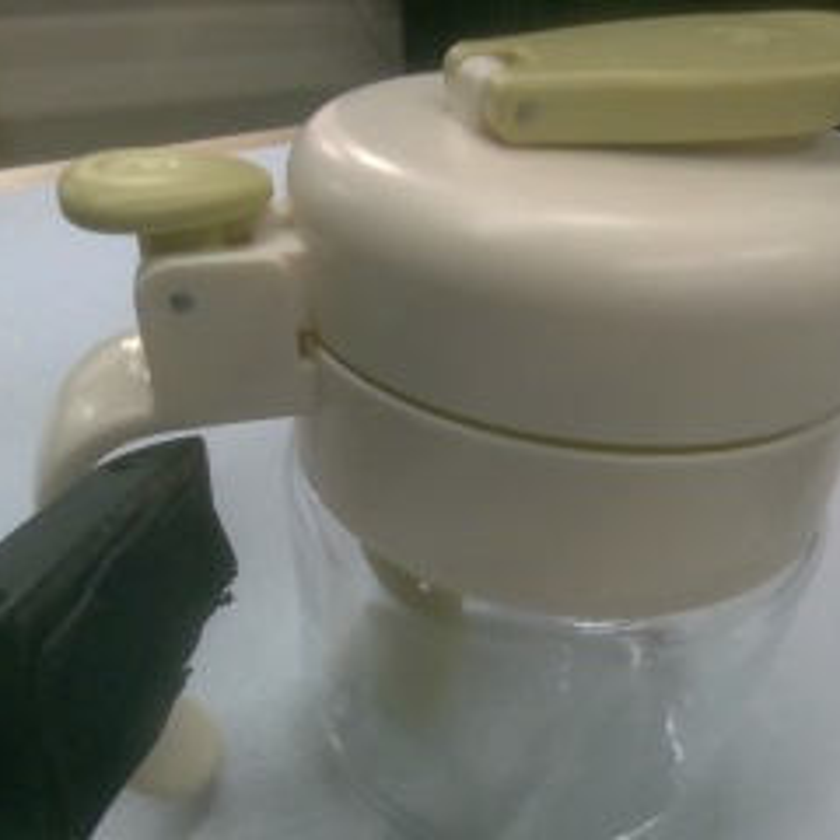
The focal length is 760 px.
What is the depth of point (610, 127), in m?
0.082
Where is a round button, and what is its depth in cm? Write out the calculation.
Position in the image: (166, 194)
Opposite edges: (61, 201), (267, 201)
Size in pixels = 267 − 61 = 206 px
Actual size ≈ 2.0 cm
Depth = focal length × actual size / size in pixels = 760 × 2.0 / 206 = 7.4 cm
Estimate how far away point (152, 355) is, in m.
0.085
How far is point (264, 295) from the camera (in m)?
0.084
